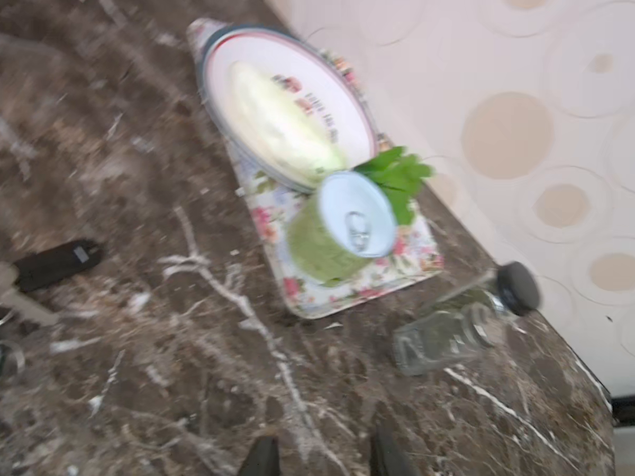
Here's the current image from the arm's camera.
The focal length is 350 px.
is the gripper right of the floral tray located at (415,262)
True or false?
False
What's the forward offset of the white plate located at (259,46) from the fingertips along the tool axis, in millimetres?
Around 368 millimetres
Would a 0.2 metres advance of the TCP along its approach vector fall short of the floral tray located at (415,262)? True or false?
True
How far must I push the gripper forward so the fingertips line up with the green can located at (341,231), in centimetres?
Around 18.3 centimetres
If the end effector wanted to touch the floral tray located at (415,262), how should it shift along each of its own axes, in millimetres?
106 millimetres right; 101 millimetres down; 287 millimetres forward
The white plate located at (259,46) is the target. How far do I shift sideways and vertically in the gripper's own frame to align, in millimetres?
64 millimetres left; 100 millimetres up
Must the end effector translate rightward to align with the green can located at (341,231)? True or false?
True
